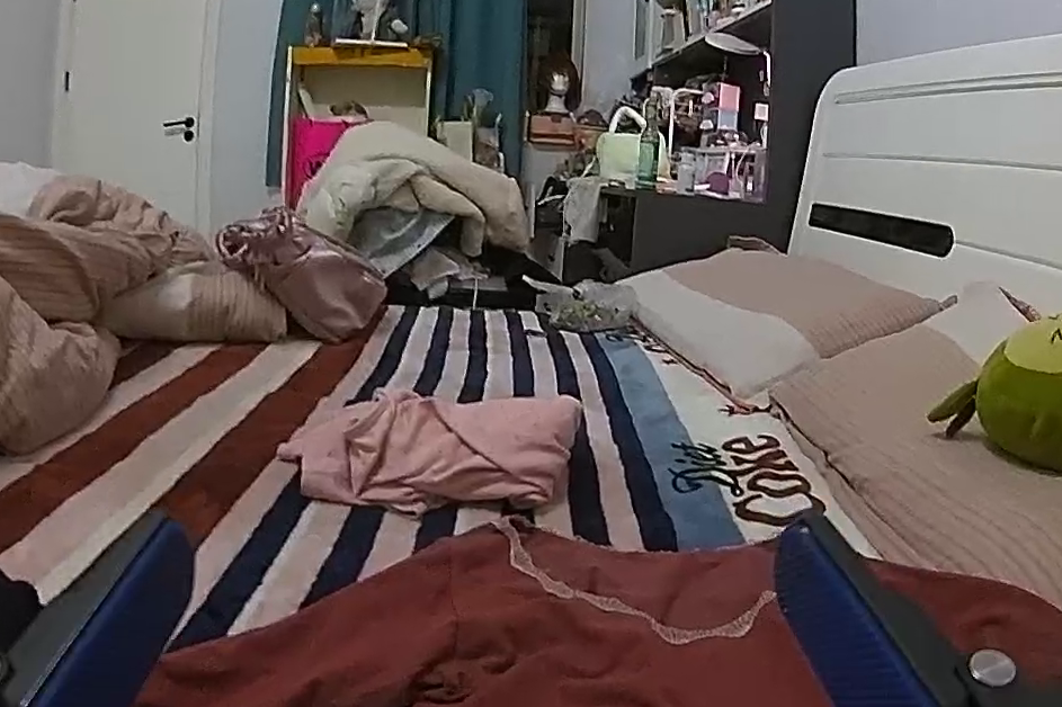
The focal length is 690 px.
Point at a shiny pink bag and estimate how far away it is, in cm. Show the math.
Pixel: (304, 269)
Edges: (240, 221), (369, 322)
Span in pixels = √((369 − 240)² + (322 − 221)²) = 164 px
True span ≈ 28.7 cm
Distance from the camera = focal length × true span / span in pixels = 690 × 28.7 / 164 = 120.8 cm
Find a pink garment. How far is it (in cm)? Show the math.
Pixel: (439, 449)
Edges: (278, 449), (570, 457)
Span in pixels = √((570 − 278)² + (457 − 449)²) = 292 px
True span ≈ 30.3 cm
Distance from the camera = focal length × true span / span in pixels = 690 × 30.3 / 292 = 71.6 cm
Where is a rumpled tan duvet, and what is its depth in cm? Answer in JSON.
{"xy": [17, 303], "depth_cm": 64.1}
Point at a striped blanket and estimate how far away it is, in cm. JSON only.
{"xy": [265, 449], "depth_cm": 72.4}
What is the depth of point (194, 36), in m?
2.90
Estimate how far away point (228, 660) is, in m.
0.36
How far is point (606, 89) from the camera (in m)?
3.03
